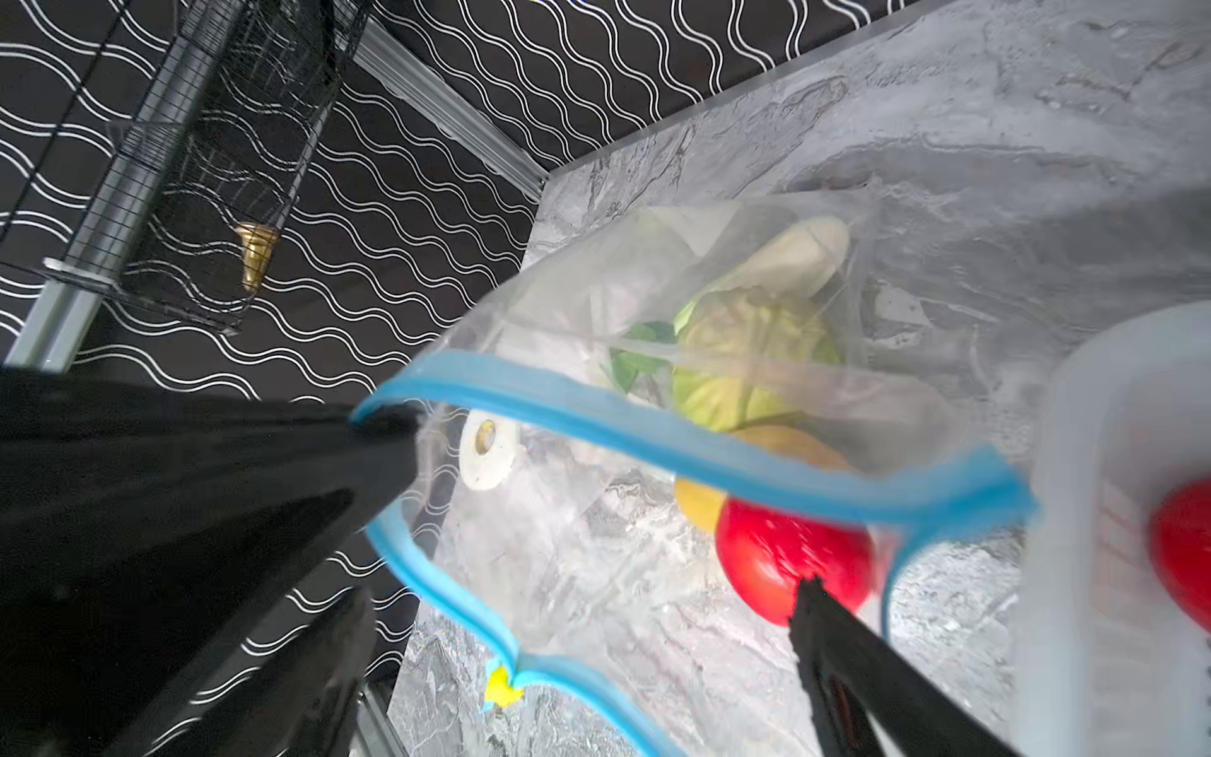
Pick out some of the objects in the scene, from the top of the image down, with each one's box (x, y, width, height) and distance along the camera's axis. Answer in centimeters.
1. black wire basket: [41, 0, 330, 333]; 43.2 cm
2. gold cone: [233, 223, 48, 70]; 35.4 cm

